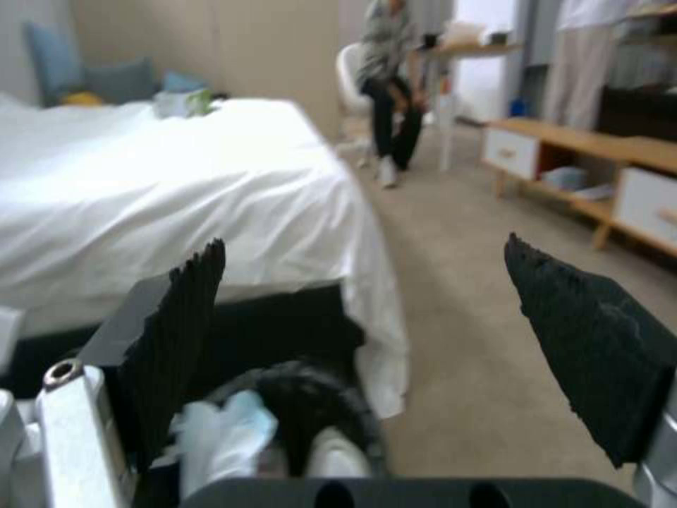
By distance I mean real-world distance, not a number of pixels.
Prompt: How distant is the point at [525, 396] from the point at [541, 27]? Reply in plain English.
Response: About 12.4 ft apart.

Prompt: please estimate depth for the point at [623, 156]
Reply in plain English.
Response: Its depth is about 5.1 ft.

Prompt: Checking: how far is the point at [188, 39] from my camera right now? Reply in plain English.
Response: Approximately 10.3 ft.

